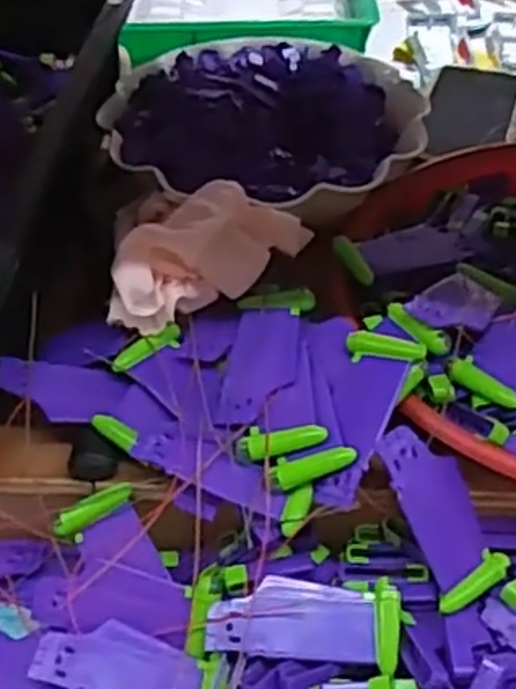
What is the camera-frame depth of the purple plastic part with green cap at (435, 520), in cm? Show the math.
Edge pixels: (400, 426), (470, 605)
True size parallel to the image plane ≈ 9.2 cm
Size in pixels = sqrt((470 - 400)^2 + (605 - 426)^2) = 192 px
Focal length ≈ 900 px
Distance from the camera = focal length * true size / size in pixels = 900 * 9.2 / 192 = 43.1 cm
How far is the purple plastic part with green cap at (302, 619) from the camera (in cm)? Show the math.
Edge pixels: (209, 609), (400, 633)
True size parallel to the image plane ≈ 9.1 cm
Size in pixels = sqrt((400 - 209)^2 + (633 - 609)^2) = 193 px
Distance from the camera = focal length * true size / size in pixels = 900 * 9.1 / 193 = 42.4 cm
